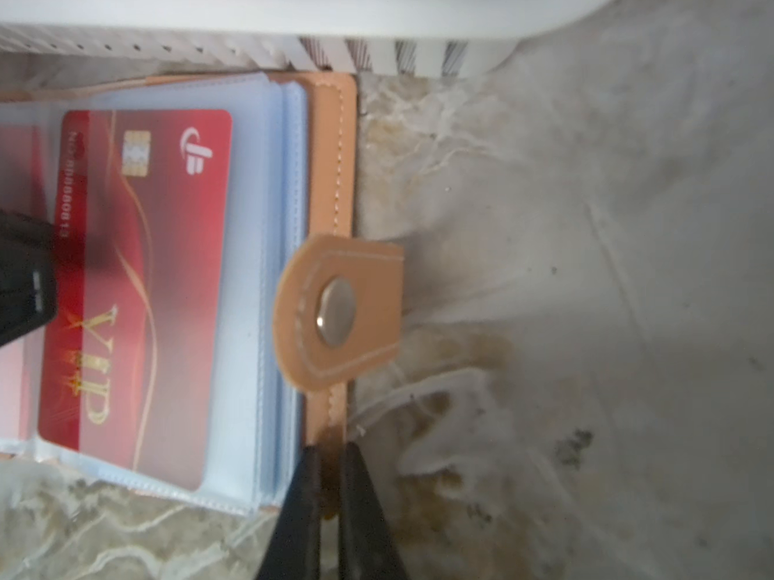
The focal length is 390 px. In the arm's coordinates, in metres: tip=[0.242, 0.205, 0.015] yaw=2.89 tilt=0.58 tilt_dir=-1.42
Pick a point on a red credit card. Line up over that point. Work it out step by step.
Red credit card: at (142, 162)
Where the gripper would land: (333, 467)
Error right in the picture ≈ -0.048 m
Error up in the picture ≈ 0.070 m
Picture right, in the arm's axes = (cos(yaw), sin(yaw)) = (cos(2.89), sin(2.89)) = (-0.969, 0.249)
Picture up, in the arm's axes = (-sin(yaw), cos(yaw)) = (-0.249, -0.969)
Move = error right * picture right + error up * picture up = -0.048 * (-0.969, 0.249) + 0.070 * (-0.249, -0.969) = (0.029, -0.080) m
Goal = tip + move = (0.242, 0.205) + (0.029, -0.080) = (0.271, 0.125) m
Length of the move = sqrt(0.029^2 + (-0.080)^2) = 0.085 m
Lined up to begin with (within 0.02 m)? 0.085 >= 0.02, so no
